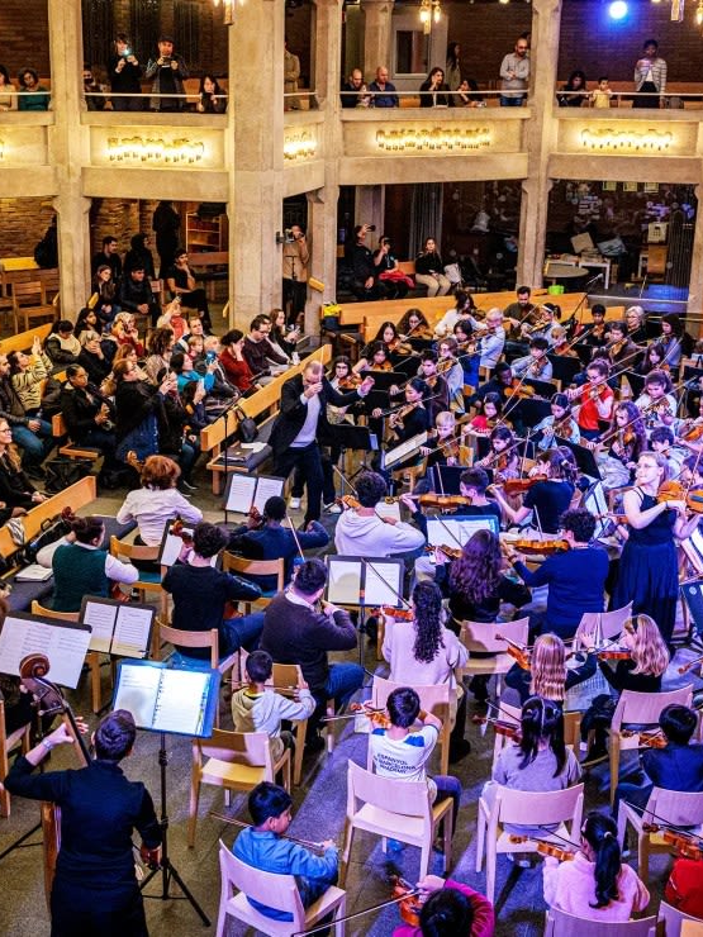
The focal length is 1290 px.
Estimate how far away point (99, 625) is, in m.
7.043
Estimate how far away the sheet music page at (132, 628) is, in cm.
696.1
